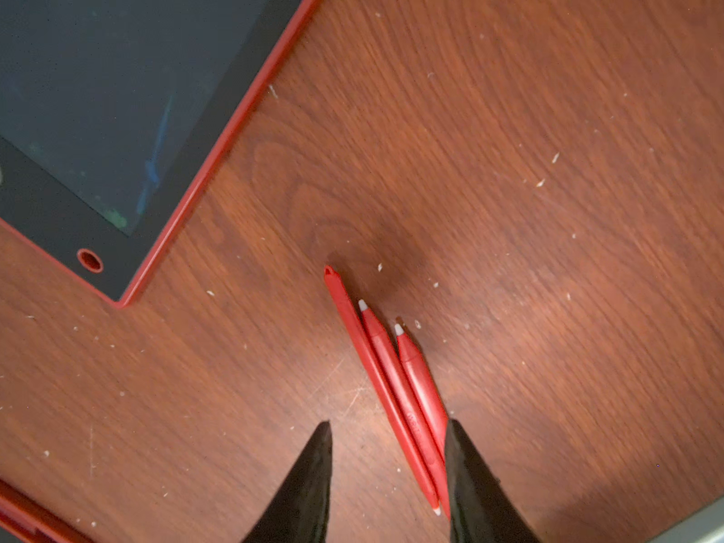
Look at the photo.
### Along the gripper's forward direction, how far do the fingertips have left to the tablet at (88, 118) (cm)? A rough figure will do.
6

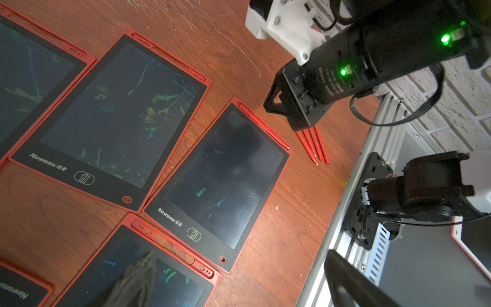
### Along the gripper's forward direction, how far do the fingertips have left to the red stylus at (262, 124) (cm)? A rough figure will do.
24

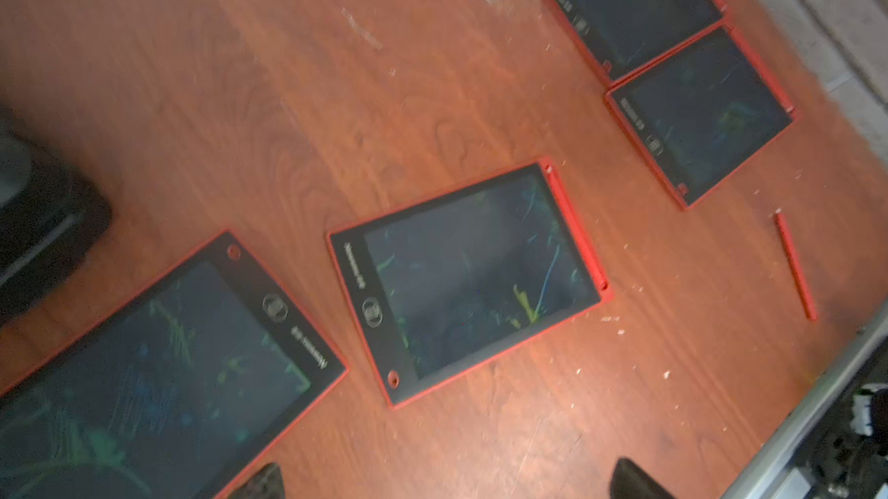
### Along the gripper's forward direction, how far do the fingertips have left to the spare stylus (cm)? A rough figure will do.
25

